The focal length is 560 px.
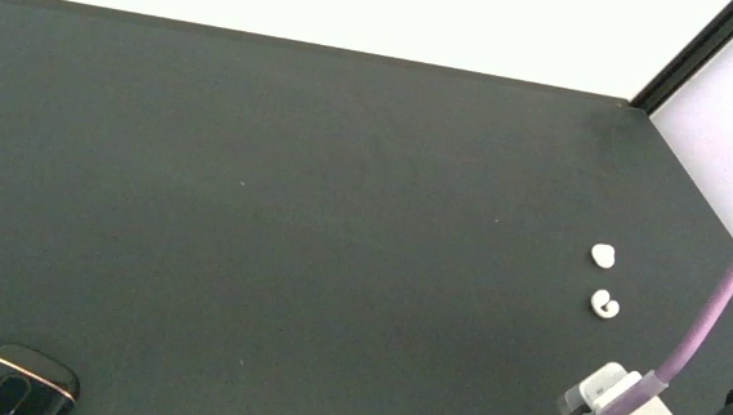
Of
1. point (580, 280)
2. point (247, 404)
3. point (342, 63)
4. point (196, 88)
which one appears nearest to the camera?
point (247, 404)

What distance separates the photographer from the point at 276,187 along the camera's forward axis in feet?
1.50

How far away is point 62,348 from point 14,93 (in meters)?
0.20

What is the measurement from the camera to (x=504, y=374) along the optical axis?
1.422 feet

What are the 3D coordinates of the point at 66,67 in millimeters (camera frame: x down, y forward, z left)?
(-109, 448, 235)

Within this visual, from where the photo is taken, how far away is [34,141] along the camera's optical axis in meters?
0.40

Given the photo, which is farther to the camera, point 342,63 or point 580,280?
point 342,63

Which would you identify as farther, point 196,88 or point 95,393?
point 196,88

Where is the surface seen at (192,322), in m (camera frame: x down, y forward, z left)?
(0.074, 0.361, 0.112)

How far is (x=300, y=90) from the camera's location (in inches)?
21.39

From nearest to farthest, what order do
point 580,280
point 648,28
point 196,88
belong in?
1. point 196,88
2. point 580,280
3. point 648,28

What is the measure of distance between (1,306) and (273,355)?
0.16 metres

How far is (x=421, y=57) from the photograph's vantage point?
0.67 meters

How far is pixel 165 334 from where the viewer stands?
1.147 feet

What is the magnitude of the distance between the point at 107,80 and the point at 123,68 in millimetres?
19

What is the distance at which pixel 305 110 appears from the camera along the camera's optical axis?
20.80 inches

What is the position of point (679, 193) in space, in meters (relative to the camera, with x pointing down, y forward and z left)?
(-0.018, 0.721, -0.410)

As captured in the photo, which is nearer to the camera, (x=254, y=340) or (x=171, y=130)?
(x=254, y=340)

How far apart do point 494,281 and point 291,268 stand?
0.607 feet

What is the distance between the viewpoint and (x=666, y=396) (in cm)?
49.1

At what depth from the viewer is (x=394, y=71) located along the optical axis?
0.63 m

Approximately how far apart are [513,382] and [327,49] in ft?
1.25

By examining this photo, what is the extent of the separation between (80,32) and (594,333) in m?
0.52
